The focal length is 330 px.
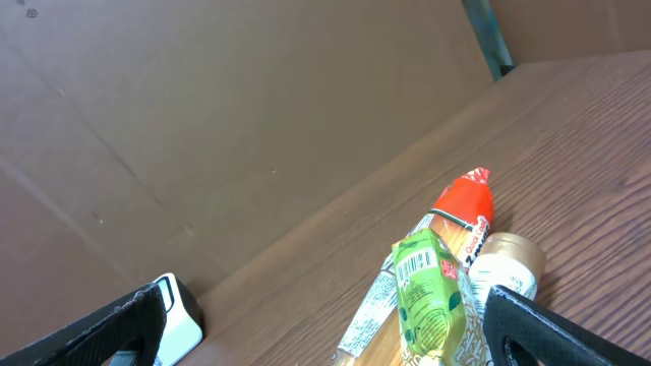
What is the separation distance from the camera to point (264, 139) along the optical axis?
1.987 ft

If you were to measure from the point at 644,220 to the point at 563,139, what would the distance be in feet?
0.546

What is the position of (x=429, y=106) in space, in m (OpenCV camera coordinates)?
(0.214, -0.151, 0.658)

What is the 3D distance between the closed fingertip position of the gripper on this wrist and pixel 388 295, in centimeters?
20.5

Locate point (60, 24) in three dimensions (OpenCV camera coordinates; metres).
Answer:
(-0.398, -0.239, 0.497)

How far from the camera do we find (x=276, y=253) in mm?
608

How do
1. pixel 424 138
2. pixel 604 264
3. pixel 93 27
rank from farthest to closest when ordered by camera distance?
pixel 424 138
pixel 93 27
pixel 604 264

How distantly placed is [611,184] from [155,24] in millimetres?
638

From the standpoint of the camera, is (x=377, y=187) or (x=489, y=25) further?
(x=489, y=25)

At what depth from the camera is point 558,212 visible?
32.1 cm

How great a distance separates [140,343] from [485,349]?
192mm

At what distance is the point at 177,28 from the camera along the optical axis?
1.747 feet

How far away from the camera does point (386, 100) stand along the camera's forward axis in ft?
2.086

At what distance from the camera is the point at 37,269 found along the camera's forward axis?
57.6cm

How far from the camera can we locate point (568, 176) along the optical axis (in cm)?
35.3

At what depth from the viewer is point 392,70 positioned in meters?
0.625

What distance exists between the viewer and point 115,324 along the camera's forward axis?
7.4cm

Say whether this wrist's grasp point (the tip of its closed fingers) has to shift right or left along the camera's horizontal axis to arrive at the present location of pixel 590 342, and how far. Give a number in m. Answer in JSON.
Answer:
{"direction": "right", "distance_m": 0.050}

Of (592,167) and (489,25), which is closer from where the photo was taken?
(592,167)

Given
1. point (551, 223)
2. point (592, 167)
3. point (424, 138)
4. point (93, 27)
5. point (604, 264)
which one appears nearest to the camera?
point (604, 264)

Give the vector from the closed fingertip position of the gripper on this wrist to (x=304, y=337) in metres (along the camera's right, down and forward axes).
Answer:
(-0.020, 0.145, 0.286)

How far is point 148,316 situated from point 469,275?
0.806ft

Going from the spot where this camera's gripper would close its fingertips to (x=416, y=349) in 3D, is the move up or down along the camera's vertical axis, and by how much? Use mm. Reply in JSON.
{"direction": "down", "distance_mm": 73}

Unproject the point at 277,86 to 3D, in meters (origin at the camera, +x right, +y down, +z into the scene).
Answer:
(-0.081, -0.169, 0.588)

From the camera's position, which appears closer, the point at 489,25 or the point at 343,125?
the point at 343,125

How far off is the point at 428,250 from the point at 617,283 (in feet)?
0.462

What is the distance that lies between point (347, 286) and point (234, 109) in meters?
0.361
